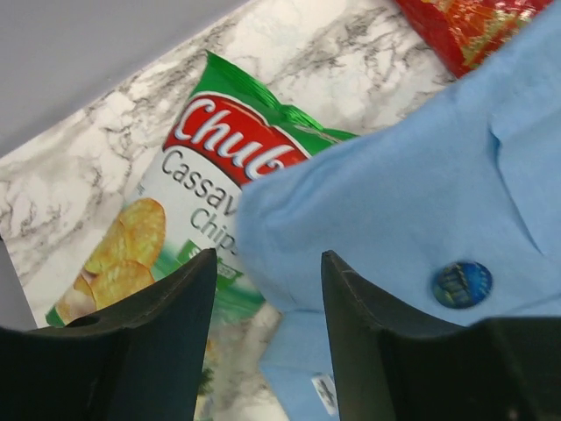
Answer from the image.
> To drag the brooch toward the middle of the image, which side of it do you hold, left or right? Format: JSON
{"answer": "left"}
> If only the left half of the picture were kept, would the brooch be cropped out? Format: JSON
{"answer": "yes"}
